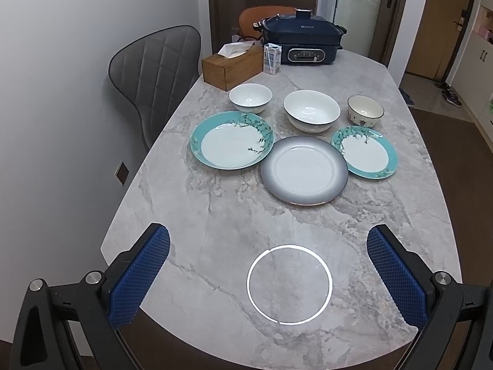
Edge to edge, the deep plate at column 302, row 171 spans 21.6 centimeters.
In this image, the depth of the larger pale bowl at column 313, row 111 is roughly 72.9 centimeters.
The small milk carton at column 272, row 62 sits 82.9 centimeters from the camera.
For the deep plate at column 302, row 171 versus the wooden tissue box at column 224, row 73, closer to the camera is the deep plate.
